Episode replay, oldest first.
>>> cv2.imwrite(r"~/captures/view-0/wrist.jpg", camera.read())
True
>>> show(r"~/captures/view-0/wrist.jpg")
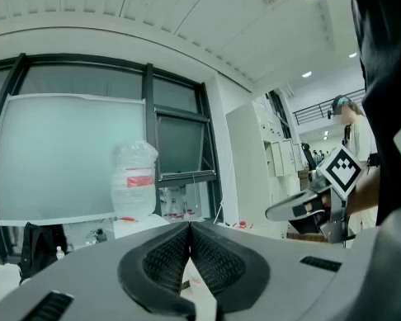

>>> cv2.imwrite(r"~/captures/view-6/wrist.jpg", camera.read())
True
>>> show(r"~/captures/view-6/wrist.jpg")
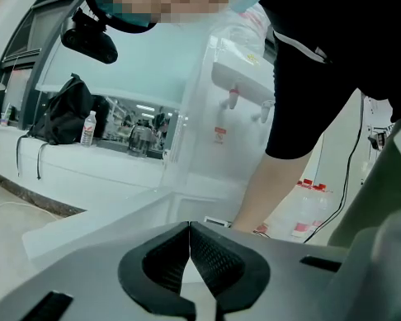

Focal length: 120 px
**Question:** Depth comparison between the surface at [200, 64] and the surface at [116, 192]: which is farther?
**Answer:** The farther one is the surface at [116, 192].

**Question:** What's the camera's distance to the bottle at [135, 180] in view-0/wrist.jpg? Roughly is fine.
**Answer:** The camera is 24 inches from the bottle at [135, 180] in view-0/wrist.jpg.

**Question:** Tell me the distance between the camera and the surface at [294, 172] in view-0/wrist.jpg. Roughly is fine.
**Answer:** Estimated at 50 inches.

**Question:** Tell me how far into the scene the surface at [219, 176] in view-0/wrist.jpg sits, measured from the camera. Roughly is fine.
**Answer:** Maybe 70 inches.

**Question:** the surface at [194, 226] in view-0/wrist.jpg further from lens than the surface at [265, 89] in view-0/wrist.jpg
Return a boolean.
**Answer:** False

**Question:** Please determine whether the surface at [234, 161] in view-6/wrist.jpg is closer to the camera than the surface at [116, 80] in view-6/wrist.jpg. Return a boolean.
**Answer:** True

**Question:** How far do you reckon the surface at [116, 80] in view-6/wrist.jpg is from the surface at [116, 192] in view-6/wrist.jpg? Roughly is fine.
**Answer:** Close to 34 inches.

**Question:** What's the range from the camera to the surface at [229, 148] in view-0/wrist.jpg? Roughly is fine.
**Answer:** 65 inches.

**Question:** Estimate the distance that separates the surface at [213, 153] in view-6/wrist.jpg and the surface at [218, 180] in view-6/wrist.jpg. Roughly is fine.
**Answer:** Looks like 4 inches.

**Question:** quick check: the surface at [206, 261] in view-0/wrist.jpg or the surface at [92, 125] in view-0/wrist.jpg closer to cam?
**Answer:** That's the surface at [206, 261] in view-0/wrist.jpg.

